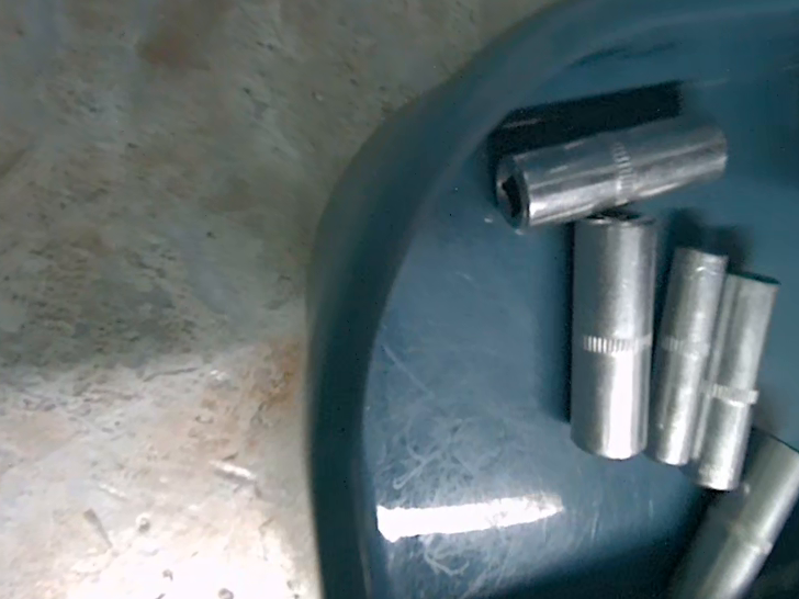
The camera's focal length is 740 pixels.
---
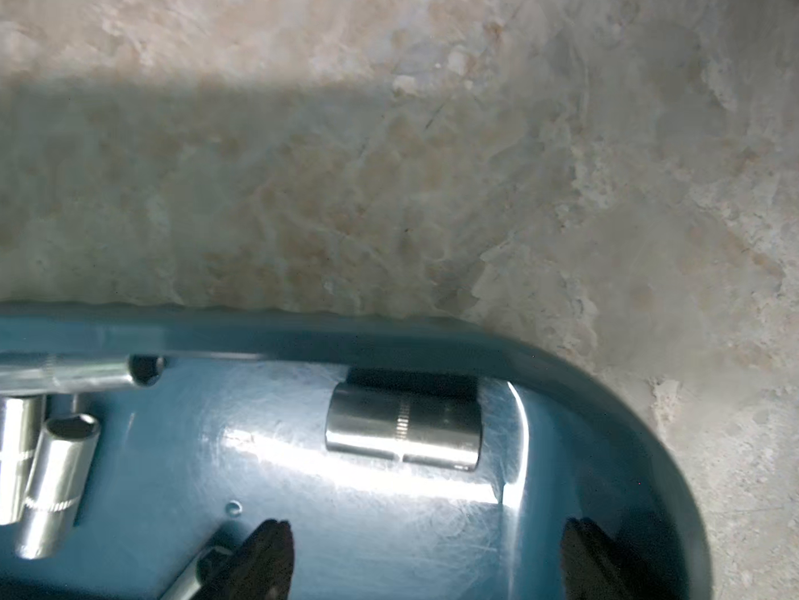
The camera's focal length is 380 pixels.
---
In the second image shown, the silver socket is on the left.
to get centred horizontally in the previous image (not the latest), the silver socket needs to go left.
